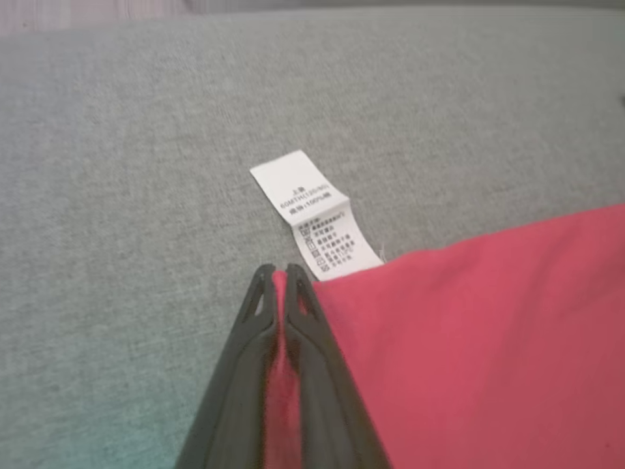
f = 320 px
### So how far away from us is the surface at (x=164, y=130) in this picture? Reply in plain English.
The surface at (x=164, y=130) lies at roughly 13.7 cm from the camera.

### From the camera, how far is the surface at (x=592, y=306)? Reply in plain English.
The depth of the surface at (x=592, y=306) is 13.1 cm.

### At which pixel can you see a white care label, and how far away, in cm? It may not be in the frame, in which case answer N/A.
(x=318, y=218), 13.1 cm

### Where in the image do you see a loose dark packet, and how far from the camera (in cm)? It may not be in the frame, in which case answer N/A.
N/A

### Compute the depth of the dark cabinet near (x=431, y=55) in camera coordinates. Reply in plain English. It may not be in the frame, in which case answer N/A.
N/A

